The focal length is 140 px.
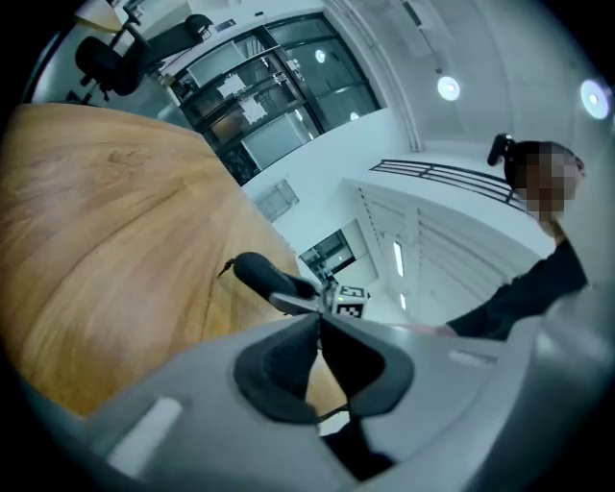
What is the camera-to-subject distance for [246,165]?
272.5cm

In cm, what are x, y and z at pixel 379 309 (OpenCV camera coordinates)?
(240.6, 242.3, 481.3)

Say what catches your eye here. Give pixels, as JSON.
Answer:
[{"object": "case", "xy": [261, 275]}]

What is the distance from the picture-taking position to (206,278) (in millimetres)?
238

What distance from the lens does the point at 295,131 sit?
278.7 cm

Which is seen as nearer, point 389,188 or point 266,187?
point 389,188

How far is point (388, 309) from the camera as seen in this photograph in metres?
4.633

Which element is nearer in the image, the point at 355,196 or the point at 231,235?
the point at 231,235

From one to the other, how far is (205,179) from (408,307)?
5.482m

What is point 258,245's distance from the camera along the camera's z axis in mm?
576

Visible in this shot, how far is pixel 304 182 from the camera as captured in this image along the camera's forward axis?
3.084m

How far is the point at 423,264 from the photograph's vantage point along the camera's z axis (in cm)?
248.0

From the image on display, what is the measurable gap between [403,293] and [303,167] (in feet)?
14.917

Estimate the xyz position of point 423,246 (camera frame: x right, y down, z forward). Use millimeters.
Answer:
(1969, 40, 2248)

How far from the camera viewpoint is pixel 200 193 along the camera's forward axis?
1.193ft

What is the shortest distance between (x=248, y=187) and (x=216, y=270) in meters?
3.102

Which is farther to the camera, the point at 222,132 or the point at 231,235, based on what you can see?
the point at 222,132

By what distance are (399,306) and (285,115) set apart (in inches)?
258.27
